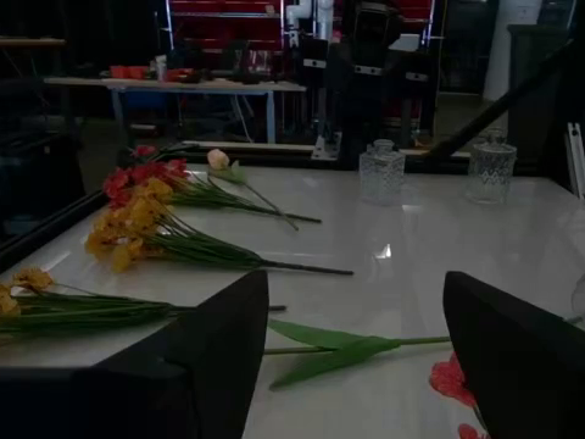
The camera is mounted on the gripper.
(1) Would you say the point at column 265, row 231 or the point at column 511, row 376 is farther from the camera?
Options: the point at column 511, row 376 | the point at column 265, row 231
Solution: the point at column 265, row 231
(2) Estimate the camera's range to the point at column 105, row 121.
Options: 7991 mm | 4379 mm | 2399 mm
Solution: 4379 mm
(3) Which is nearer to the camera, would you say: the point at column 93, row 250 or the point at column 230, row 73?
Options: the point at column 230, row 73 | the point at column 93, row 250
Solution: the point at column 93, row 250
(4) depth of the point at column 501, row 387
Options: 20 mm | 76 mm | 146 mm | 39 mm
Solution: 76 mm
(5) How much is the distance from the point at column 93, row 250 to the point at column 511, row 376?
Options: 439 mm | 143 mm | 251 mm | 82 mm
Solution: 439 mm
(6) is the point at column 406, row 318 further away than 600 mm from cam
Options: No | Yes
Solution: No
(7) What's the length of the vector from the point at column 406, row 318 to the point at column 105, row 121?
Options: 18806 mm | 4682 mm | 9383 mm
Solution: 4682 mm
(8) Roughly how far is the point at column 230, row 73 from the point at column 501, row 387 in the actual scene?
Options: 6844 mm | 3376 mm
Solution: 3376 mm
